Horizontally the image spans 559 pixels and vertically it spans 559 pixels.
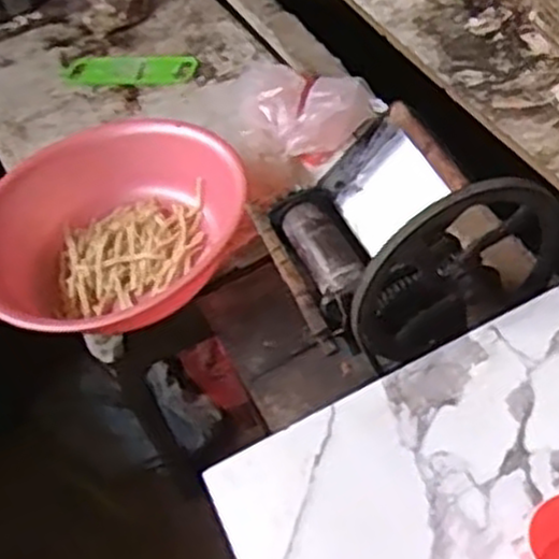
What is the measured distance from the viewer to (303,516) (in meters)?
0.756

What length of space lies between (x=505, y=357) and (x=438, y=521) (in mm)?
186

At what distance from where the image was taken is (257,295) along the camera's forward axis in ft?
3.960

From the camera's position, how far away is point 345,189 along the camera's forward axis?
3.352 feet

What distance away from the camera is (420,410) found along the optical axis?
0.803 m

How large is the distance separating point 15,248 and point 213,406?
0.570m

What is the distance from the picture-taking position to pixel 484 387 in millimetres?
803

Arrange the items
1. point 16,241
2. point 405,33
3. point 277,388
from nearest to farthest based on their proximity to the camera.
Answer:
point 277,388, point 16,241, point 405,33

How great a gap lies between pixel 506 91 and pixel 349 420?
0.836m

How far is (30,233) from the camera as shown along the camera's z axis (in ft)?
4.679

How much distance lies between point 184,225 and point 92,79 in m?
0.507

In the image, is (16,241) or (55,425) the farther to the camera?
(55,425)

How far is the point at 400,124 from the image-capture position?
971 mm

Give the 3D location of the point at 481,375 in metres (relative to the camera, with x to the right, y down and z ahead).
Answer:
(0.200, 0.096, 0.812)

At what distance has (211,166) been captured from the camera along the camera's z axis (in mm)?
1397

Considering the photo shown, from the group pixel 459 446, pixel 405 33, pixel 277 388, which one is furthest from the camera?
pixel 405 33

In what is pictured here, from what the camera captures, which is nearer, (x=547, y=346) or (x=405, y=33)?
(x=547, y=346)

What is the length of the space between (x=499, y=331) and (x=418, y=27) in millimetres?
934

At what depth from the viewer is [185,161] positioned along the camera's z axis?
1.401m

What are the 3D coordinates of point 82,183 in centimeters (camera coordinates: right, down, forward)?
(-31.7, -15.9, 141.3)

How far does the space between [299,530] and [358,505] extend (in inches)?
2.18

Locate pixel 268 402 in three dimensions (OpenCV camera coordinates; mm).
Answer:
(-13, 166, 1149)

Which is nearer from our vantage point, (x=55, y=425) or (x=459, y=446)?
(x=459, y=446)
